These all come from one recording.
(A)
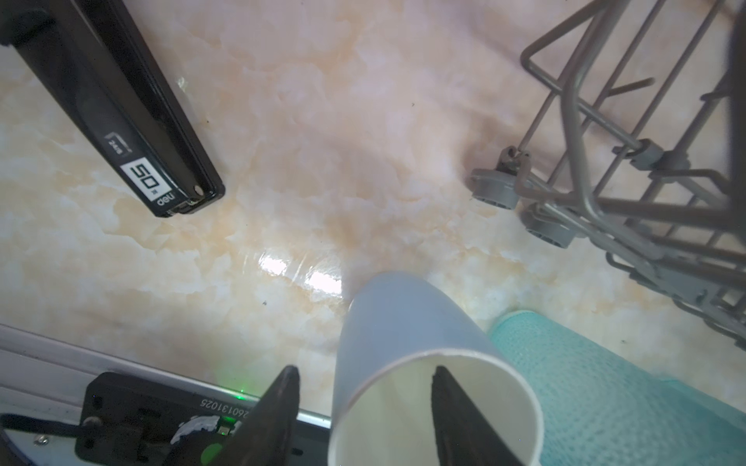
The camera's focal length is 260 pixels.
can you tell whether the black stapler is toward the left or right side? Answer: Left
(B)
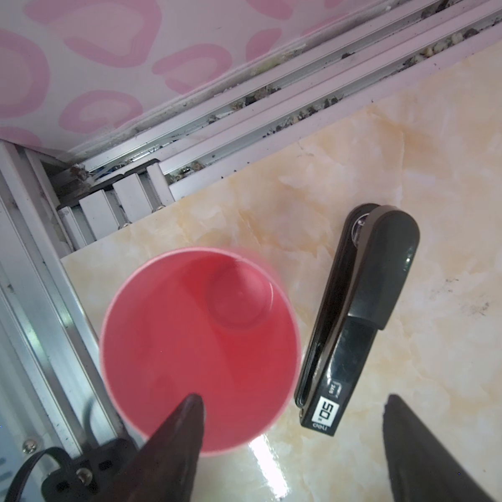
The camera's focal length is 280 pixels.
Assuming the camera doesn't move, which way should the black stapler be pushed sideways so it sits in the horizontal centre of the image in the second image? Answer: Left
